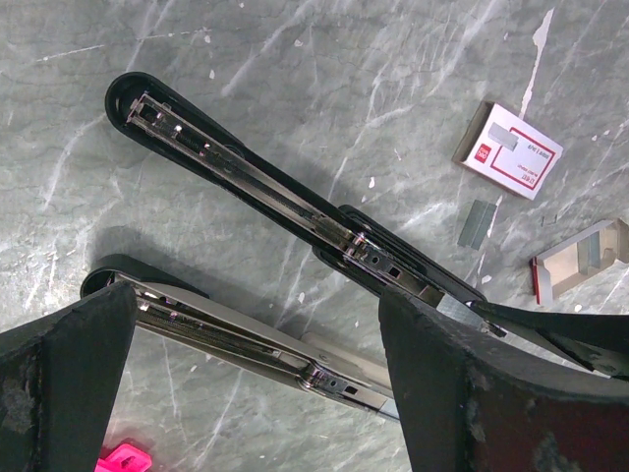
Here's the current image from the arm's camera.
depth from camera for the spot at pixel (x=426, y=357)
That's 10.6 cm.

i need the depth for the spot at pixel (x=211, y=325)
Looks like 22.3 cm.

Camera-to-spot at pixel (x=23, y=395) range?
7.7 cm from the camera.

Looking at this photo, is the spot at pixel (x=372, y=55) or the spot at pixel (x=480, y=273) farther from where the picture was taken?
The spot at pixel (x=480, y=273), it's more distant.

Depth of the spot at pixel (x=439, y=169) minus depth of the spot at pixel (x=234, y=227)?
3.9 cm, approximately.

